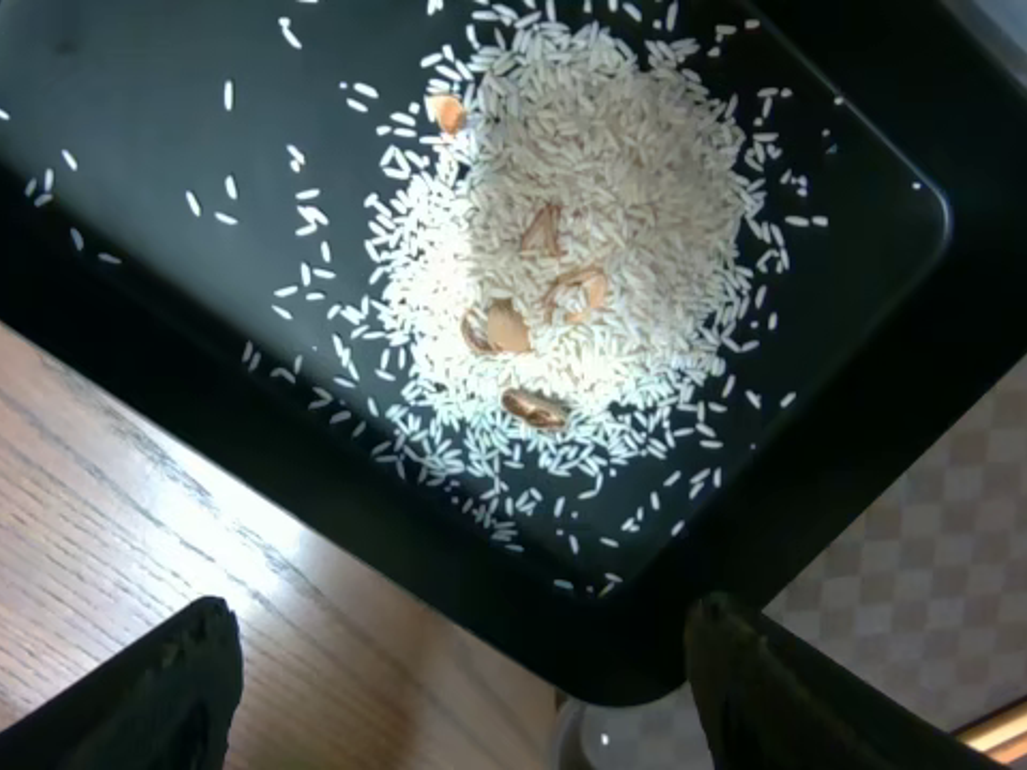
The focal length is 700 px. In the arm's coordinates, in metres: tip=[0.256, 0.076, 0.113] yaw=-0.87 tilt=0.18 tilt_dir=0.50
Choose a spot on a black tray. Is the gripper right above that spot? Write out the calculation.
Black tray: pixel (955, 268)
Where the gripper would land: (442, 388)
Error right in the image ≈ 0.149 m
Error up in the image ≈ 0.040 m
Image right, in the arm's axes = (cos(yaw), sin(yaw)) = (cos(-0.87), sin(-0.87)) = (0.645, -0.764)
Image up, in the arm's axes = (-sin(yaw), cos(yaw)) = (0.764, 0.645)
Move = error right × image right + error up × image up = 0.149 × (0.645, -0.764) + 0.040 × (0.764, 0.645) = (0.127, -0.088) m
Target = tip + move = (0.256, 0.076) + (0.127, -0.088) = (0.383, -0.012) m
Length of the move = √(0.127² + (-0.088)²) = 0.155 m
Lined up (within 0.02 m)? 0.155 ≥ 0.02, so no
